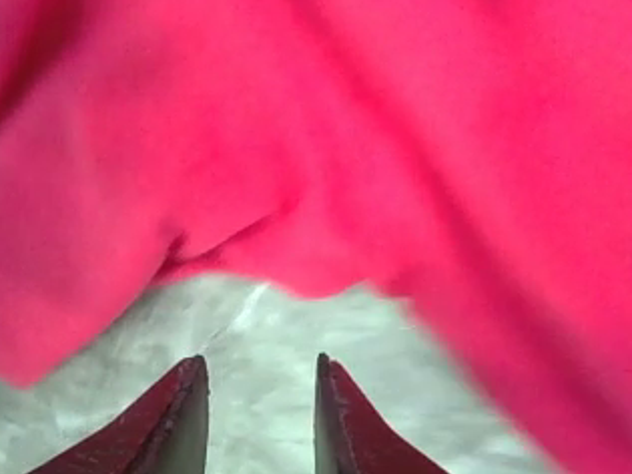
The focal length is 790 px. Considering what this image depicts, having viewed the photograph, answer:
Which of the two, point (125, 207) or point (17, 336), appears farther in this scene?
point (17, 336)

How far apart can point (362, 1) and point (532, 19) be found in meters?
0.04

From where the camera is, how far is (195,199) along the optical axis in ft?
0.61

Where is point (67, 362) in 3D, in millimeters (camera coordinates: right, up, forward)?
(-76, -38, 236)

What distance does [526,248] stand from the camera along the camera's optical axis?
179 millimetres

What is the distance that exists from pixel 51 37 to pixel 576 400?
0.498ft

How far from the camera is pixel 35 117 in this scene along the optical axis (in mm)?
194

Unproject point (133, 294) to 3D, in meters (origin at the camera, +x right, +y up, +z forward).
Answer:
(-0.046, -0.015, 0.199)

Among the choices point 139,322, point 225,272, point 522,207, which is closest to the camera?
point 522,207

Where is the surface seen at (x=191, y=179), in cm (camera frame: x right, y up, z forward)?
(-2.9, 1.3, 18.6)

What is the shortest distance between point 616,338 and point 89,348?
0.15 m

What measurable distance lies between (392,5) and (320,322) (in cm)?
8.0

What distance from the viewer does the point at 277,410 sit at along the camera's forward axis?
217 mm

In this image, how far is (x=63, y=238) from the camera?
201 mm

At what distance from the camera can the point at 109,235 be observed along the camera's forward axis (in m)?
0.20

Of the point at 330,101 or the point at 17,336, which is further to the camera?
the point at 17,336

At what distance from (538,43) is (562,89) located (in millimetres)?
11

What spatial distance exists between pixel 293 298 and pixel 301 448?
44 millimetres

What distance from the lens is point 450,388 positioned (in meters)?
0.20

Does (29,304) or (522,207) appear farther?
(29,304)

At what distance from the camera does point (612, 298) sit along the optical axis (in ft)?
0.58

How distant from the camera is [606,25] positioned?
0.16 meters

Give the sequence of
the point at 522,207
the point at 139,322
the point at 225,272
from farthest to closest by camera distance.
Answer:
the point at 139,322 > the point at 225,272 > the point at 522,207
